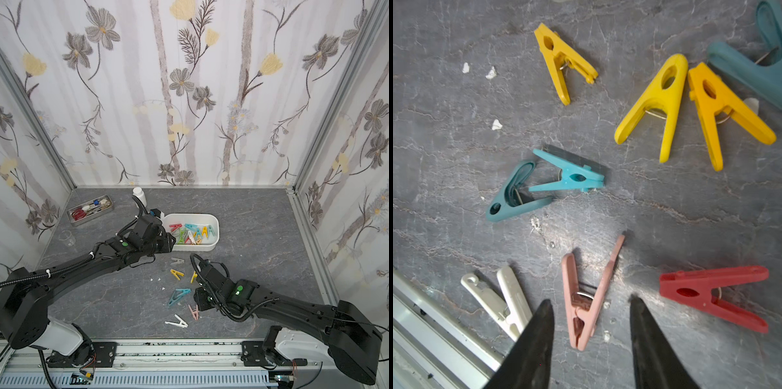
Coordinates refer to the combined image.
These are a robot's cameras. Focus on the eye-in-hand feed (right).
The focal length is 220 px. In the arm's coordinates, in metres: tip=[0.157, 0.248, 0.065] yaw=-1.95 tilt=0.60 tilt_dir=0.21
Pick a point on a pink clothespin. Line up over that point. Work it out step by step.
Pink clothespin: at (583, 323)
Where the gripper would land: (619, 270)
Error right in the picture: about -0.024 m
Error up in the picture: about -0.035 m
Picture right, in the arm's axes = (cos(yaw), sin(yaw)) = (cos(-1.95), sin(-1.95)) = (-0.370, -0.929)
Picture up, in the arm's axes = (-sin(yaw), cos(yaw)) = (0.929, -0.370)
Move = error right * picture right + error up * picture up = -0.024 * (-0.370, -0.929) + (-0.035) * (0.929, -0.370) = (-0.024, 0.035) m
Target = tip + move = (0.157, 0.248) + (-0.024, 0.035) = (0.133, 0.283) m
Distance to move = sqrt((-0.024)^2 + 0.035^2) = 0.042 m
Lined up to begin with (within 0.02 m)? 0.042 >= 0.02, so no
